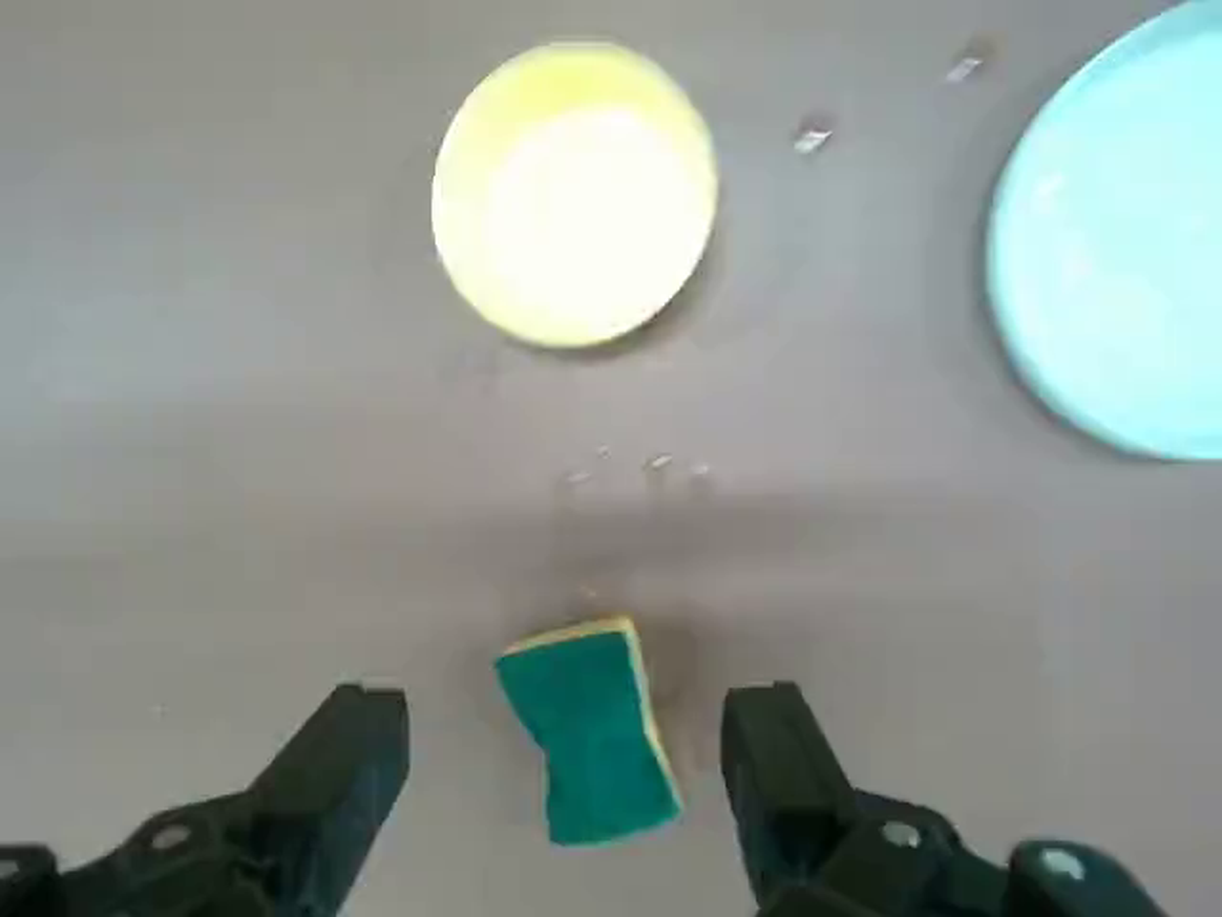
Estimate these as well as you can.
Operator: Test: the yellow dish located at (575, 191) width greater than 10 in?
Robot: no
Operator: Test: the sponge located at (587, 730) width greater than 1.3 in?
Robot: yes
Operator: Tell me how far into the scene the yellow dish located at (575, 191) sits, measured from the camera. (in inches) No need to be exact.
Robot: around 14 in
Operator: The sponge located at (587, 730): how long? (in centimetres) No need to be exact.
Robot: around 11 cm
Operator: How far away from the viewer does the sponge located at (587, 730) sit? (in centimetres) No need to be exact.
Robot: around 36 cm
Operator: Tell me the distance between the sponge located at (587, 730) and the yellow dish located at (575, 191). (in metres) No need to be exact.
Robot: around 0.26 m
